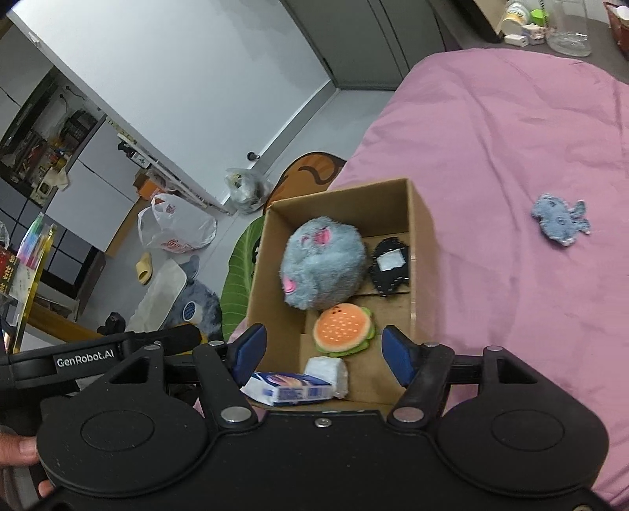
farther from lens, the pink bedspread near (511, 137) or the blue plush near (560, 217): pink bedspread
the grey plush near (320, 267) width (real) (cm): 8.0
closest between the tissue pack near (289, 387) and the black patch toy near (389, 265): tissue pack
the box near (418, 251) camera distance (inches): 8.5
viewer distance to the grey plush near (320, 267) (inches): 10.3
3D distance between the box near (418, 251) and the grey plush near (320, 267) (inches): 3.5
